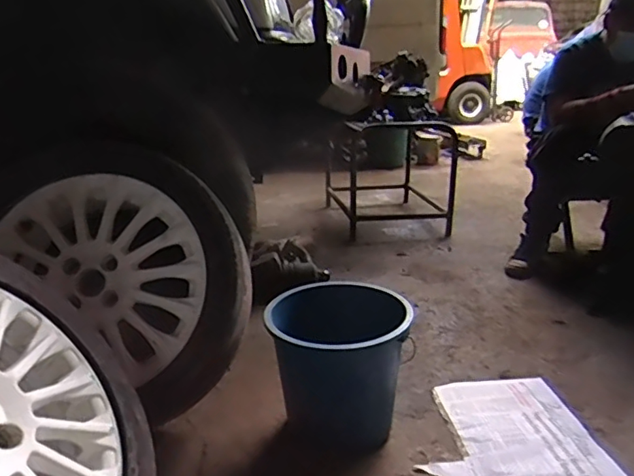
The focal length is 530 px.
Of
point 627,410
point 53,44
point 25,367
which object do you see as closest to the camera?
point 25,367

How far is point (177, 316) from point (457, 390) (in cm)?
68.6

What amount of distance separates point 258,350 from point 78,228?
568 mm

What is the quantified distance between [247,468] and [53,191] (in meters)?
0.682

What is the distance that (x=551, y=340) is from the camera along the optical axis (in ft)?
4.999

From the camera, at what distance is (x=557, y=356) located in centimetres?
145.4

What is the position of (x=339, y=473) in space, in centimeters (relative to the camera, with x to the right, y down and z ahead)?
(4.3, 45.3, 101.3)

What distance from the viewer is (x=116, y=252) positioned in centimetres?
106.1

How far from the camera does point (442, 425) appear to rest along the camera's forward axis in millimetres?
1147

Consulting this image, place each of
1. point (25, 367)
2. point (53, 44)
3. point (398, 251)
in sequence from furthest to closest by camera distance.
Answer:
1. point (398, 251)
2. point (53, 44)
3. point (25, 367)

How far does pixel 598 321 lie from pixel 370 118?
1.280 metres

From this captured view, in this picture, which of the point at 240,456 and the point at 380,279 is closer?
the point at 240,456

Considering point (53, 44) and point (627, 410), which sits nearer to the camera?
point (627, 410)

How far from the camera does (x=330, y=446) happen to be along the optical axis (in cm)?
107.2

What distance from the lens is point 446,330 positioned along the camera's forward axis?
1.599 metres

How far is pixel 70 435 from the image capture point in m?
0.735

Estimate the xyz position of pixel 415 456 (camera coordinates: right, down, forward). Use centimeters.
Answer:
(19.8, 43.9, 106.2)

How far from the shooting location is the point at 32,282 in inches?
33.26

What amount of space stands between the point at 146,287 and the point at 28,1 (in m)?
0.792

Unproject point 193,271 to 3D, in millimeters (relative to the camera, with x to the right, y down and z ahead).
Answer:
(-248, 66, 1061)

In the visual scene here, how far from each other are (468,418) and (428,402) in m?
0.108

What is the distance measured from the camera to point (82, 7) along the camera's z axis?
1288mm

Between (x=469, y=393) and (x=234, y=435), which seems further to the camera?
(x=469, y=393)
